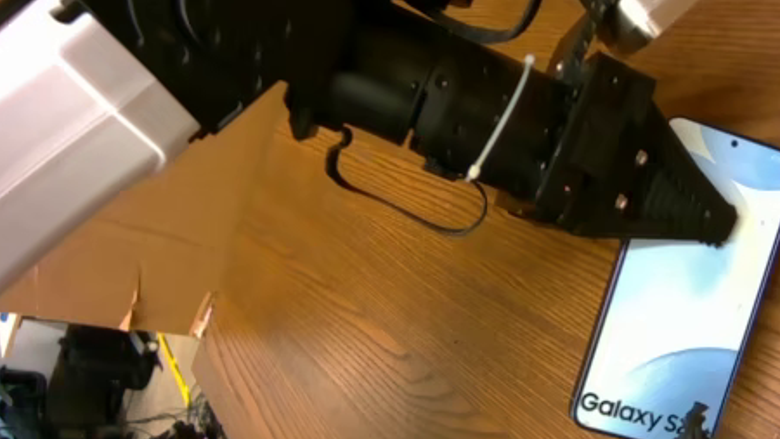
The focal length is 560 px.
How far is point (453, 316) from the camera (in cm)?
49.3
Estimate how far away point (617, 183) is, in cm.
23.7
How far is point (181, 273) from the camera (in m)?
0.846
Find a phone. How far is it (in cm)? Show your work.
Position in the image: (678, 313)
Edge pixels: (616, 266), (756, 313)
Size in pixels = sqrt((756 - 616)**2 + (313 - 266)**2) = 148 px
True size ~ 6.8 cm
Depth = focal length * true size / size in pixels = 560 * 6.8 / 148 = 25.7 cm
